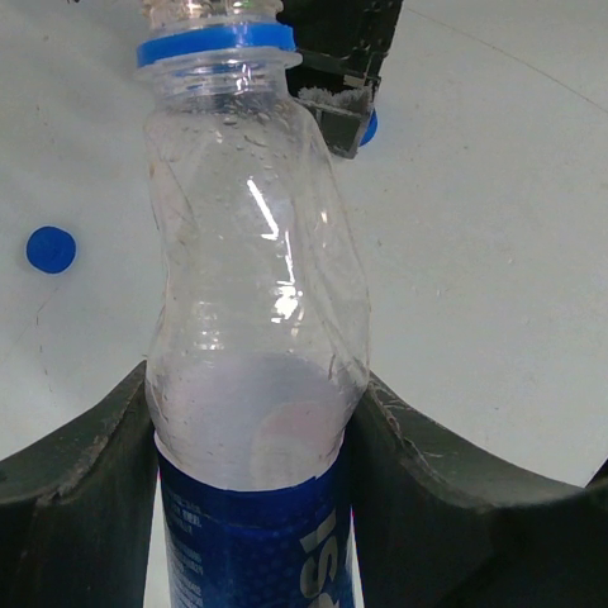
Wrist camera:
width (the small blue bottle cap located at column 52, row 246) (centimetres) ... 3.3
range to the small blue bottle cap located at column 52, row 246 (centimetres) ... 35.8
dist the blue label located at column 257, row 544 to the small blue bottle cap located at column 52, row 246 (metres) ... 0.303
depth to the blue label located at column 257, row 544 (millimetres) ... 102
